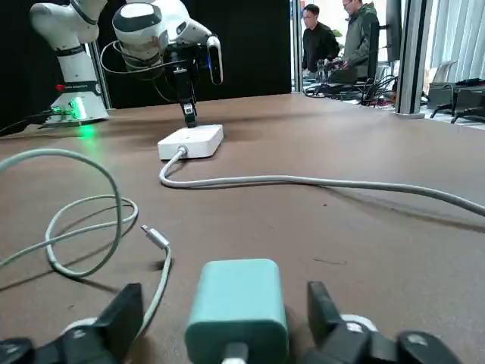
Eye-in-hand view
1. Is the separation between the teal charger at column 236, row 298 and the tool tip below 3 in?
yes
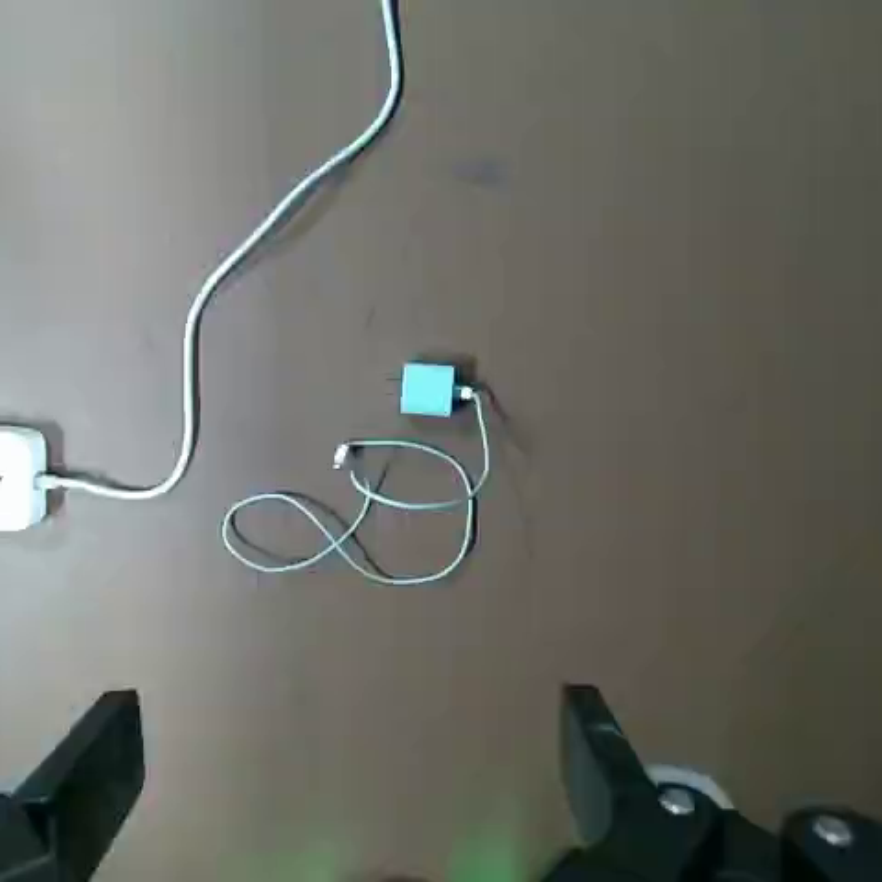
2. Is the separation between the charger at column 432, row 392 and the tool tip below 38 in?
yes
